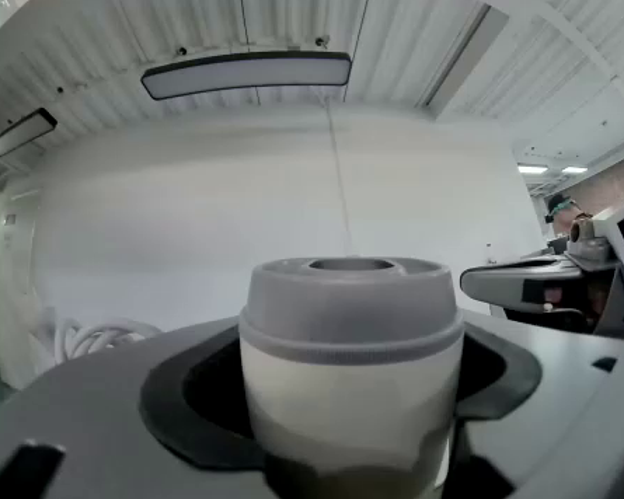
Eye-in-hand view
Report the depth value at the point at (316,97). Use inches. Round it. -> 56 in
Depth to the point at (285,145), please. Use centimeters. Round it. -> 140 cm
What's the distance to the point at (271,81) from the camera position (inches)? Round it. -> 36 in
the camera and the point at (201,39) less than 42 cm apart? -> no
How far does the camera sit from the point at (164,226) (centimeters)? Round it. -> 131 cm
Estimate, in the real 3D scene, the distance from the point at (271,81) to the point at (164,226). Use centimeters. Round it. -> 112 cm
